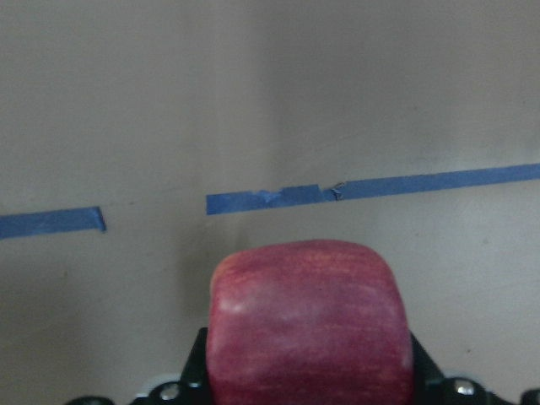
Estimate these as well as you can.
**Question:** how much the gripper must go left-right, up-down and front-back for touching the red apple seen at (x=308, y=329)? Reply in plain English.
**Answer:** Estimate: 0.0 in to the right, 0.7 in up and 1.0 in back.

